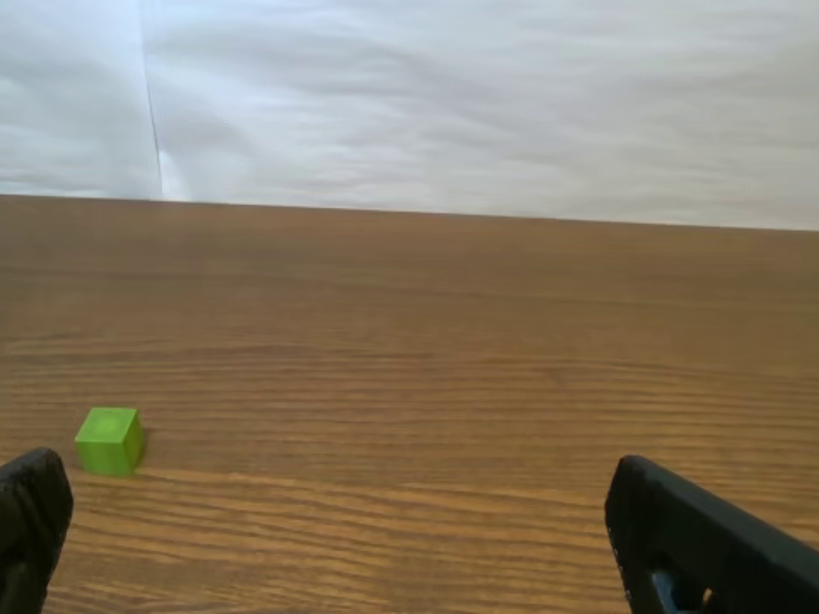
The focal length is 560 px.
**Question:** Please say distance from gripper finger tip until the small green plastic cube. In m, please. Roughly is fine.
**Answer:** Estimated at 0.24 metres.

